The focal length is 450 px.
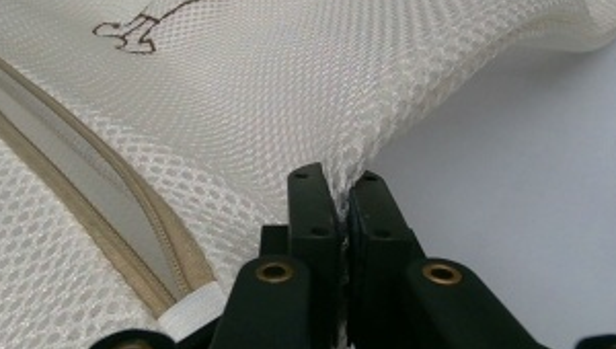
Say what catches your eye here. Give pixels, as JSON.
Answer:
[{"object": "mesh", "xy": [432, 54]}]

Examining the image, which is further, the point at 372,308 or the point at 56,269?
the point at 56,269

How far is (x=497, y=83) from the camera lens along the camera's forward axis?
239mm

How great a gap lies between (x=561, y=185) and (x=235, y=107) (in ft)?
0.485

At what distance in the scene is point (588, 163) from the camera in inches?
8.15

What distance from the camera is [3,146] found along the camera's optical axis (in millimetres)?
154

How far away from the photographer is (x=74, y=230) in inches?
4.98

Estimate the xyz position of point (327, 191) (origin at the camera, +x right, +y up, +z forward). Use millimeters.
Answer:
(4, -4, 96)

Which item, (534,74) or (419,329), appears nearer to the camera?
(419,329)

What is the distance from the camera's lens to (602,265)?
0.586ft

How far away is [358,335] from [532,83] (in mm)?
206

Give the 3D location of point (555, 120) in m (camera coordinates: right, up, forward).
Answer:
(0.121, 0.027, 0.223)

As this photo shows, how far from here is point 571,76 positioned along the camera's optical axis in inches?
9.40

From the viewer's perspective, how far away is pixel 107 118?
14.9 cm

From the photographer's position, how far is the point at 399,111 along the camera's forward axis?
11.6 cm

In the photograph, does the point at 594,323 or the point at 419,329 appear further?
the point at 594,323

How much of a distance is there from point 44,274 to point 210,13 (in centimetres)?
16.5

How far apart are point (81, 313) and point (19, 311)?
0.063ft
